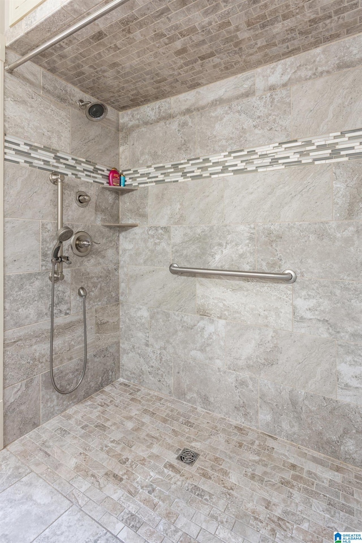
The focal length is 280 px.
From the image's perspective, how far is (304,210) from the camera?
4.91 feet

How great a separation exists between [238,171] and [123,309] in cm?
132

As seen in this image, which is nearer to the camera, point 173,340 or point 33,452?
point 33,452

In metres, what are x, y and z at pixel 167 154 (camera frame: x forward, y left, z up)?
(1.96, 0.09, 0.81)

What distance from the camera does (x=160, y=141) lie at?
1.99 m

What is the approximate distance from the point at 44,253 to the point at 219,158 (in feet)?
3.95

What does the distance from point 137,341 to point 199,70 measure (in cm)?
184

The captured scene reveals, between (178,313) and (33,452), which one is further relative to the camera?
(178,313)

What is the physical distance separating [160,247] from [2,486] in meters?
1.51

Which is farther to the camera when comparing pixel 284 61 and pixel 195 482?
pixel 284 61

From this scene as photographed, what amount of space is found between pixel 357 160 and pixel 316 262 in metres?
0.52

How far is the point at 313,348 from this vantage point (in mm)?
1499

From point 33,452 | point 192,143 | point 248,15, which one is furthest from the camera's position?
point 192,143

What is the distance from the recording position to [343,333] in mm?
1419

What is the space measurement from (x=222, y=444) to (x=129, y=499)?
0.57 metres

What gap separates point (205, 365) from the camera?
1851 millimetres

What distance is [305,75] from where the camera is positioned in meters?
1.48

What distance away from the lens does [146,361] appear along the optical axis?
213 centimetres

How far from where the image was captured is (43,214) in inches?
65.8

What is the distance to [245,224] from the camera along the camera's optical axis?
1667 millimetres

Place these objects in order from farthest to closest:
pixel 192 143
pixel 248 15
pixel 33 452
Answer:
pixel 192 143 → pixel 33 452 → pixel 248 15

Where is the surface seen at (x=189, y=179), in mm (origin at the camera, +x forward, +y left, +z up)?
(1862, -54, 611)

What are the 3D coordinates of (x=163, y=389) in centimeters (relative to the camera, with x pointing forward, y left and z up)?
(205, 13, -86)
